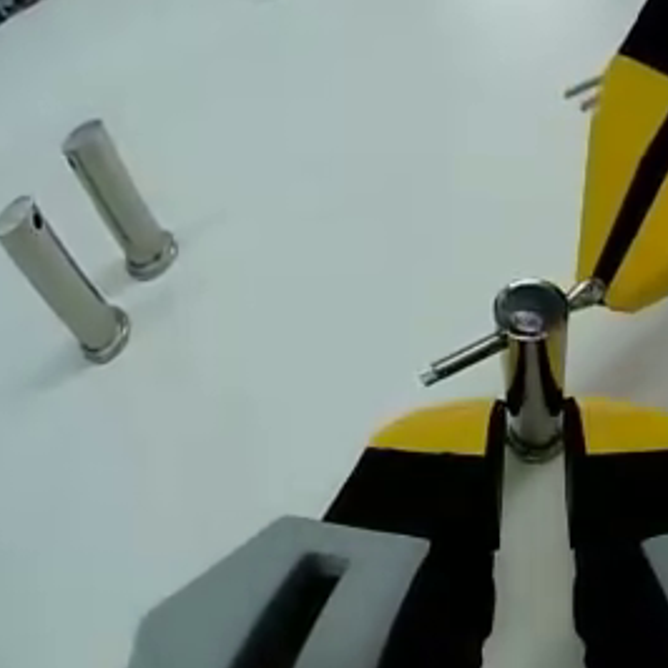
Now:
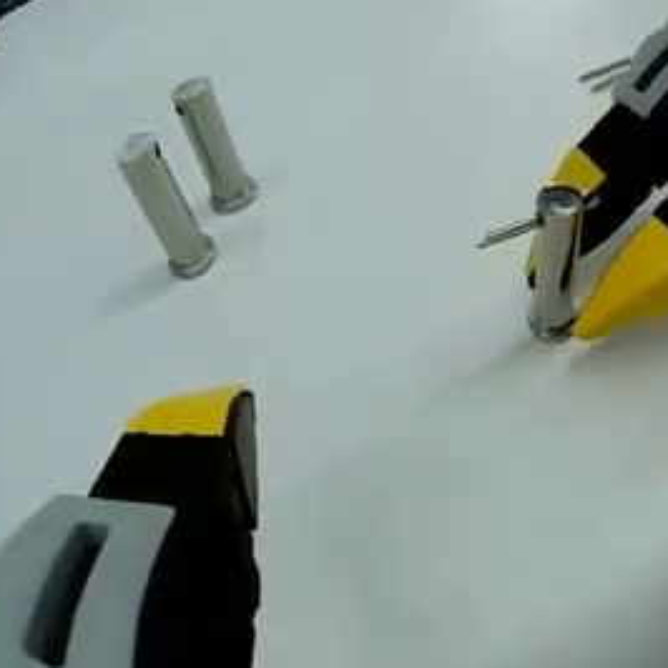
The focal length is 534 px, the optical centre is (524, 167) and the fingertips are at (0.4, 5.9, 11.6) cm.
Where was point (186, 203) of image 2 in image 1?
[84, 275]
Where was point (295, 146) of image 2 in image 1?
[232, 187]
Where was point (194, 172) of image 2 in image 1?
[98, 233]
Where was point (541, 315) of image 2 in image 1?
[522, 435]
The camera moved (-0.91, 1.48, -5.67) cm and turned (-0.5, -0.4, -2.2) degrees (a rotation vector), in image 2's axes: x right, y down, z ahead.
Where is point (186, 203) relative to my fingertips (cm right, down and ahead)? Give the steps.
In image 1: (84, 275)
Lens distortion: too large to triangulate
Estimated depth ≈ 19.5 cm
Right of the camera ≈ -14.5 cm
Down from the camera ≈ 1.6 cm
From the fingertips = (right, down, depth) - fingertips = (-14.5, 1.6, 19.5) - (0.4, 5.9, 11.6) = (-14.9, -4.3, 7.9) cm
Between the fingers? no
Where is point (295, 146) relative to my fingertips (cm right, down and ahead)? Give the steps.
In image 1: (232, 187)
Lens distortion: too large to triangulate
Estimated depth ≈ 27.2 cm
Right of the camera ≈ -12.5 cm
Down from the camera ≈ -1.1 cm
From the fingertips = (right, down, depth) - fingertips = (-12.5, -1.1, 27.2) - (0.4, 5.9, 11.6) = (-12.9, -7.0, 15.6) cm
Between the fingers? no
